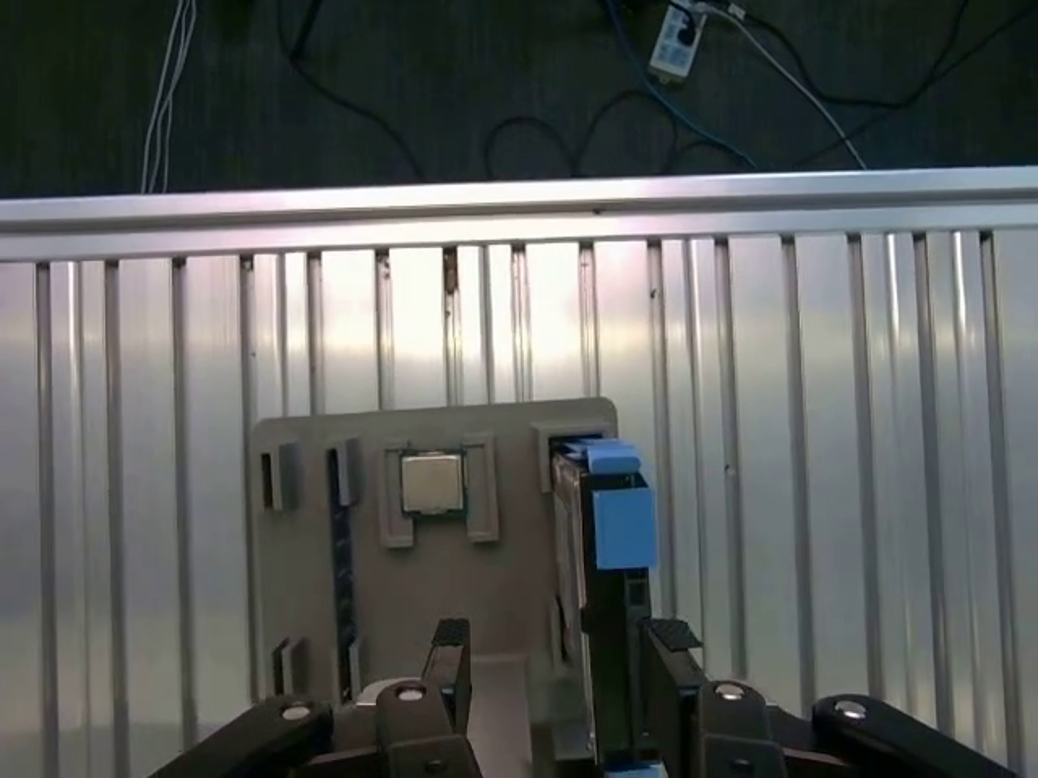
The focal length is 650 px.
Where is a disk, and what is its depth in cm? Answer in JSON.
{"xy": [620, 519], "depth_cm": 21.3}
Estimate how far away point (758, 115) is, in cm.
123.6
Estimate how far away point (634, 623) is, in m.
0.22
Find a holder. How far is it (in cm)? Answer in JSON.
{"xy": [519, 438], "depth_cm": 36.4}
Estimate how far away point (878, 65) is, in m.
1.25
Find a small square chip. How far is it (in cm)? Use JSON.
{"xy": [430, 482], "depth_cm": 35.1}
